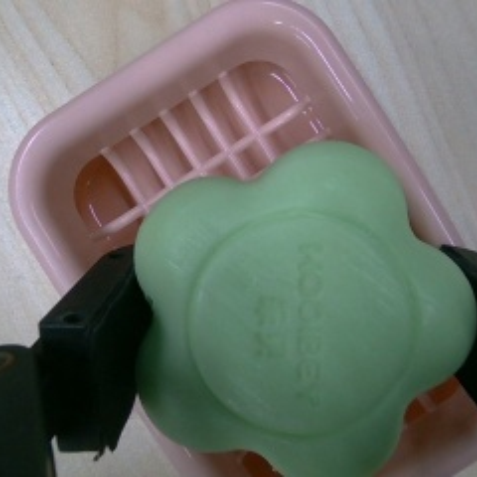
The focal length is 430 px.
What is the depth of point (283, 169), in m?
0.073
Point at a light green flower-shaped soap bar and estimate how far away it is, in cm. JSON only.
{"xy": [313, 326], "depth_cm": 6.8}
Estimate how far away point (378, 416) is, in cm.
7.0
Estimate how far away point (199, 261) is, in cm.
7.1
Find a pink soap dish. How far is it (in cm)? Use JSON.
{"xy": [247, 88], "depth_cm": 11.1}
